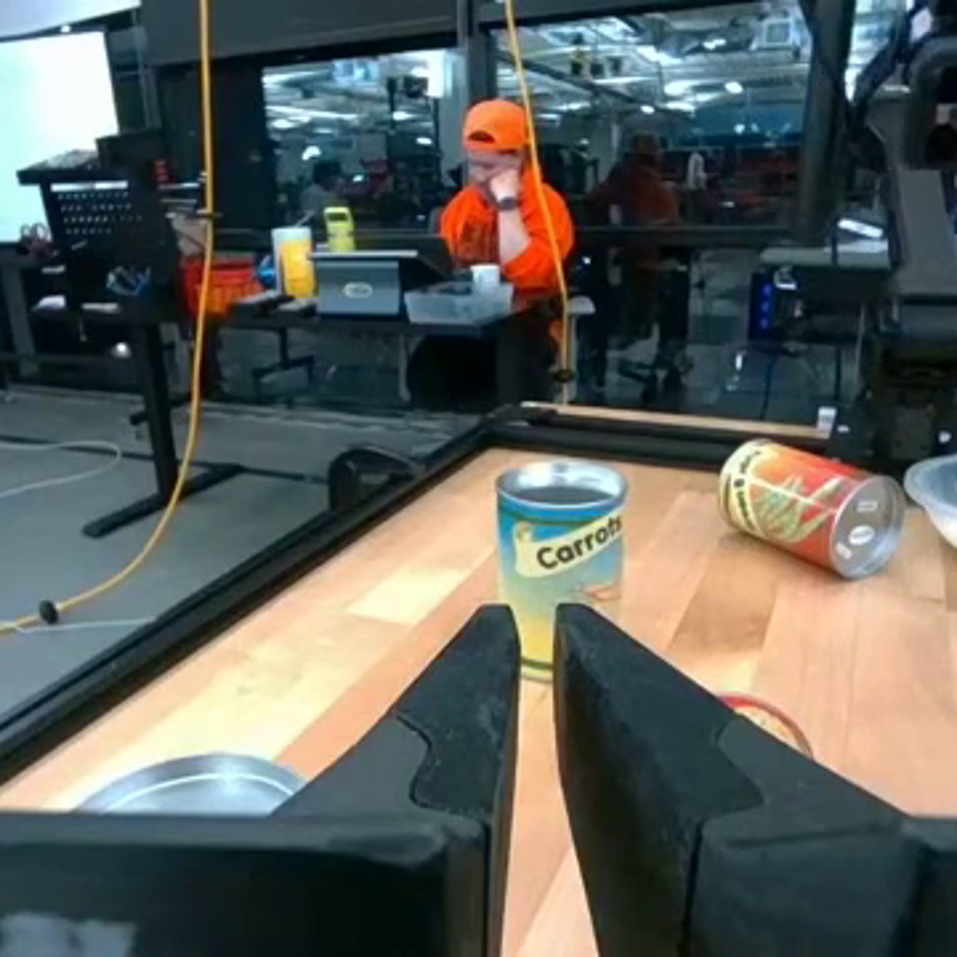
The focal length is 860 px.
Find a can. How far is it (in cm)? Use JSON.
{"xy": [817, 506], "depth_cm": 54.6}
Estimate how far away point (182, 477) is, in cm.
313.6
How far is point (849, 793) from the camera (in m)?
0.062
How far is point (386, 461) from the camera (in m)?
0.713
